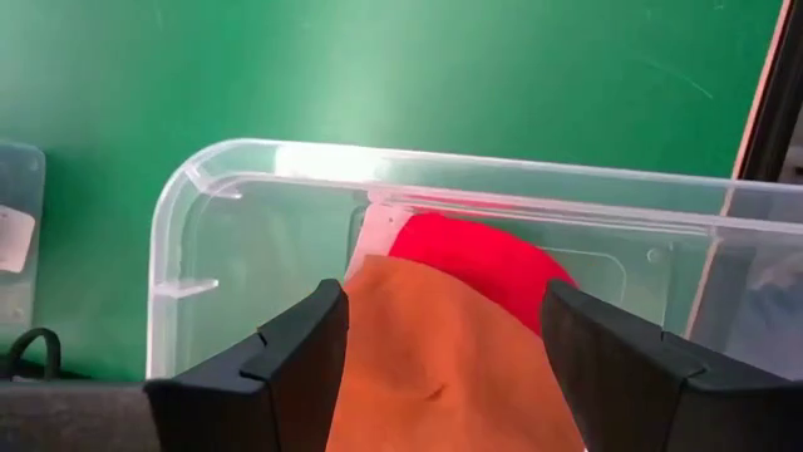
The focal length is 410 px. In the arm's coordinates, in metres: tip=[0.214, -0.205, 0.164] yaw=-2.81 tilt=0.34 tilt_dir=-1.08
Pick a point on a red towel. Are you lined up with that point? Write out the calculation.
Red towel: at (488, 256)
Going straight down, the gripper lands at: (436, 260)
Error right in the image ≈ 0.029 m
Error up in the image ≈ 0.002 m
Image right, in the arm's axes = (cos(yaw), sin(yaw)) = (cos(-2.81), sin(-2.81)) = (-0.946, -0.326)
Image up, in the arm's axes = (-sin(yaw), cos(yaw)) = (0.326, -0.946)
Move = error right × image right + error up × image up = 0.029 × (-0.946, -0.326) + 0.002 × (0.326, -0.946) = (-0.027, -0.011) m
New position = tip + move = (0.214, -0.205) + (-0.027, -0.011) = (0.187, -0.216) m
Distance to move = √((-0.027)² + (-0.011)²) = 0.029 m
Lined up (within 0.02 m)? 0.029 ≥ 0.02, so no
